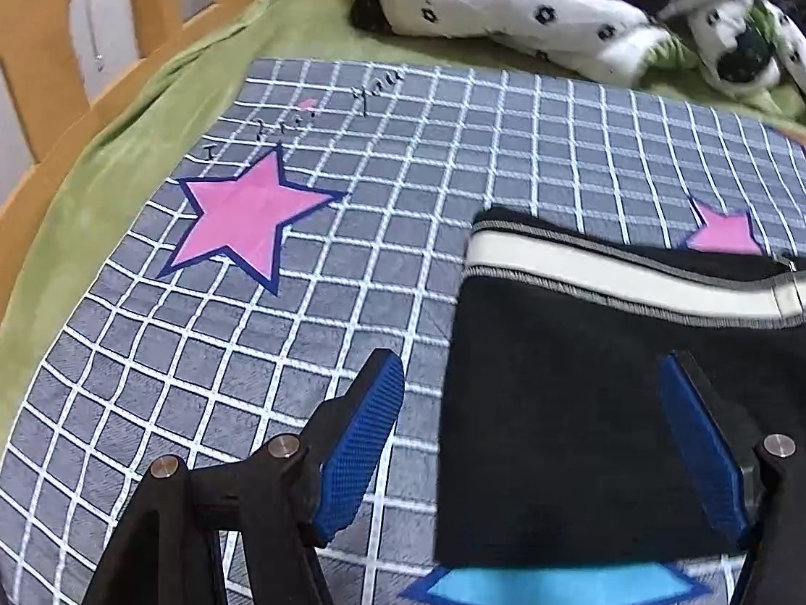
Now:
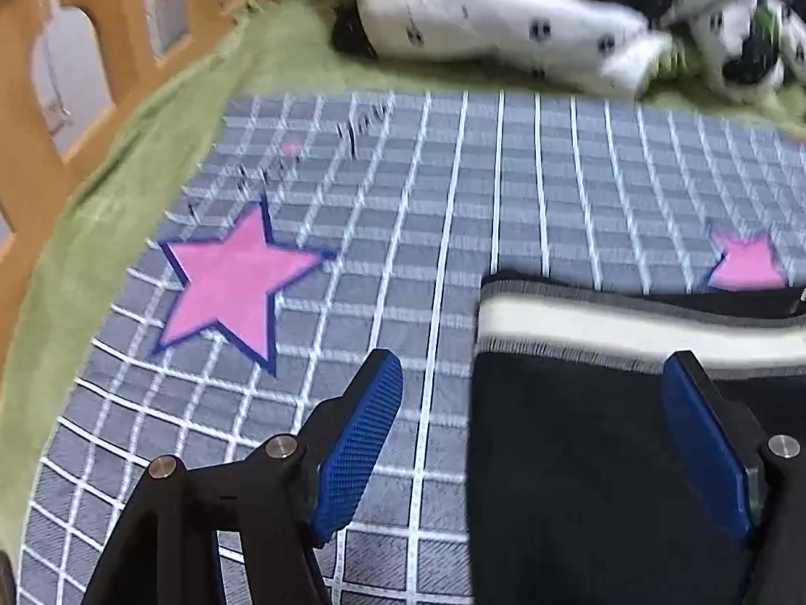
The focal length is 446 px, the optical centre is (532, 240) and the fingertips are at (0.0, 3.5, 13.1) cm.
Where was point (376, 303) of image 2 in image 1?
[375, 239]
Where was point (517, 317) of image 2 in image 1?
[503, 249]
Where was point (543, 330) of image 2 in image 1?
[526, 261]
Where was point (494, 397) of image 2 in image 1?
[475, 315]
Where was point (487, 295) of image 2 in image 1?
[476, 231]
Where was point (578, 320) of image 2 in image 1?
[560, 257]
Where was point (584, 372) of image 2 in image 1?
[561, 300]
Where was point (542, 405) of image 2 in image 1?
[519, 325]
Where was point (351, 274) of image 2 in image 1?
[355, 211]
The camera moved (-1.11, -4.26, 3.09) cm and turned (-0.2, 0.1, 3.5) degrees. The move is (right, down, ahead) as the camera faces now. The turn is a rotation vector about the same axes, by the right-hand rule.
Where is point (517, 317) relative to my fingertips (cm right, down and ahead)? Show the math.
In image 1: (503, 249)
Lens distortion: small
Without the rotation = (503, 249) rotated by (0.2, -0.1, -3.5) degrees = (503, 249)
Shift in y = 249 - 317 = -68 px
Pixels from centre = 249 - 240 = 9 px
Depth = (focal length × move down - pixels from centre × move ahead) / shift = (446 × (-4.26) - 9 × 3.09) / (-68) = (-1899.96 - 27.81) / (-68) = -1927.77 / (-68) = 28.3 cm
Right of the camera = (x - centre x) × depth / focal length = (517 - 532) × 28.3 / 446 = -1.0 cm
Down from the camera = (y - centre y) × depth / focal length = (317 - 240) × 28.3 / 446 = 4.9 cm
Offset = (right, down, depth) - fingertips = (-1.0, 4.9, 28.3) - (0.0, 3.5, 13.1) = (-1.0, 1.4, 15.2) cm
Between the fingers? no
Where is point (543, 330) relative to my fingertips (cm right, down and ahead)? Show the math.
In image 1: (526, 261)
Lens distortion: small
Without the rotation = (526, 261) rotated by (0.2, -0.1, -3.5) degrees = (526, 260)
Shift in y = 260 - 330 = -70 px
Pixels from centre = 260 - 240 = 20 px
Depth = (focal length × move down - pixels from centre × move ahead) / shift = (446 × (-4.26) - 20 × 3.09) / (-70) = (-1899.96 - 61.8) / (-70) = -1961.76 / (-70) = 28.0 cm
Right of the camera = (x - centre x) × depth / focal length = (543 - 532) × 28.0 / 446 = 0.7 cm
Down from the camera = (y - centre y) × depth / focal length = (330 - 240) × 28.0 / 446 = 5.7 cm
Offset = (right, down, depth) - fingertips = (0.7, 5.7, 28.0) - (0.0, 3.5, 13.1) = (0.7, 2.2, 14.9) cm
Between the fingers? no
